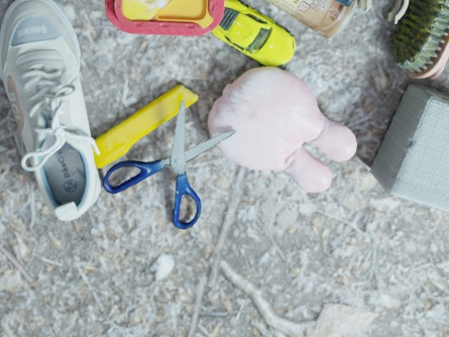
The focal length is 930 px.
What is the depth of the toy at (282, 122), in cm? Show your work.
Endpoints: (223, 89), (333, 176)
True size ≈ 15.4 cm
Apparent size = √((333 - 223)² + (176 - 89)²) = 140 px
Distance from the camera = focal length × true size / apparent size = 930 × 15.4 / 140 = 102.3 cm
